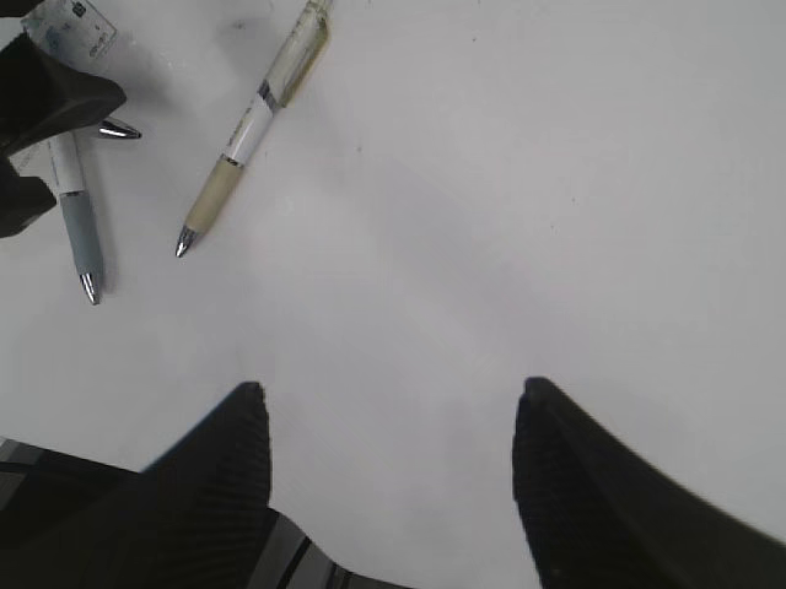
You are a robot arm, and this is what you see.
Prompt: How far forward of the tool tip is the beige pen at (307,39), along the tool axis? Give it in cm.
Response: 20.6 cm

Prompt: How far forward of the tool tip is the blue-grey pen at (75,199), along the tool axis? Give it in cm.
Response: 18.6 cm

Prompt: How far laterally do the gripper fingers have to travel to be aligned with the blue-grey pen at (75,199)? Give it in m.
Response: Left by 0.148 m

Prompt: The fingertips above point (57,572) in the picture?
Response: Yes

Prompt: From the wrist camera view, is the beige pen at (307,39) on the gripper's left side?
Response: Yes

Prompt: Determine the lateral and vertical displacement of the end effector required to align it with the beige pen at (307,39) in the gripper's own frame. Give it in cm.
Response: Left by 3.4 cm; up by 5.5 cm

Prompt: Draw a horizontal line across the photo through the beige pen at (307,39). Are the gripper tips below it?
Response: Yes

